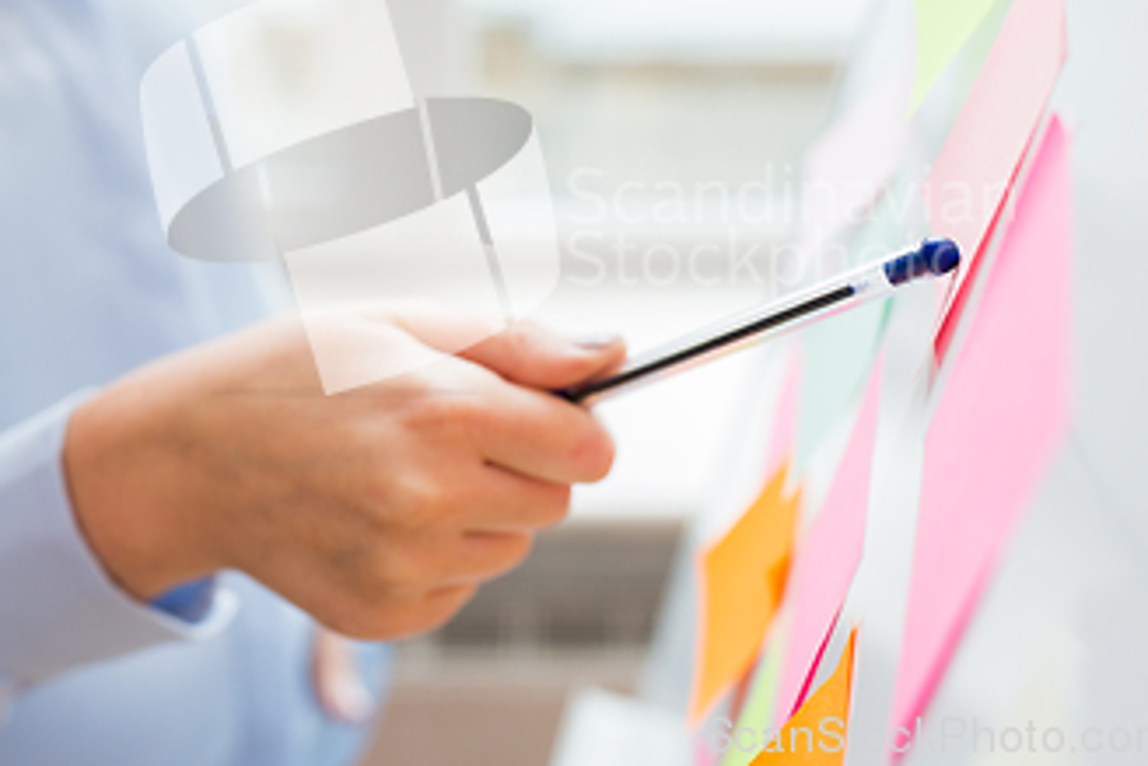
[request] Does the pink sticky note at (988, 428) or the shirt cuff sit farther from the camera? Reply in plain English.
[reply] Looking at the pink sticky note at (988, 428) and the shirt cuff, the one further back is the shirt cuff.
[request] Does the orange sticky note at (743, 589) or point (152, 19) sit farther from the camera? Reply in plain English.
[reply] Looking at the orange sticky note at (743, 589) and point (152, 19), the one further back is point (152, 19).
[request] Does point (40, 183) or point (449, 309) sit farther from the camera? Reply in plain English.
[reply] Looking at point (40, 183) and point (449, 309), the one further back is point (40, 183).
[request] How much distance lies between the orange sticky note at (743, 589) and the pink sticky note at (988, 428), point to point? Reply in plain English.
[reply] distance from the orange sticky note at (743, 589) to the pink sticky note at (988, 428) is roughly 0.129 m
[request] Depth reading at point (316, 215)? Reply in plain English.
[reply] From where the picture was taken, point (316, 215) is about 0.319 m away.
